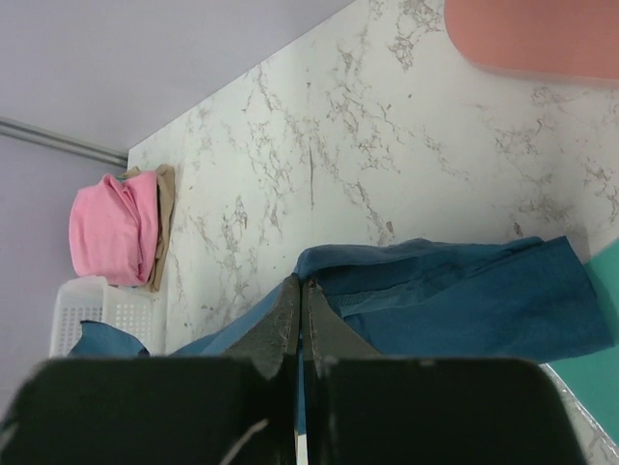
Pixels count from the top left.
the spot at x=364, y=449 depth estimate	3.0cm
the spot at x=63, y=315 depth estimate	80.4cm
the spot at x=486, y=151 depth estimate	36.3cm
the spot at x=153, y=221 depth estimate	71.4cm
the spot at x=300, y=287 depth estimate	13.3cm
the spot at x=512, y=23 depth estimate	33.8cm
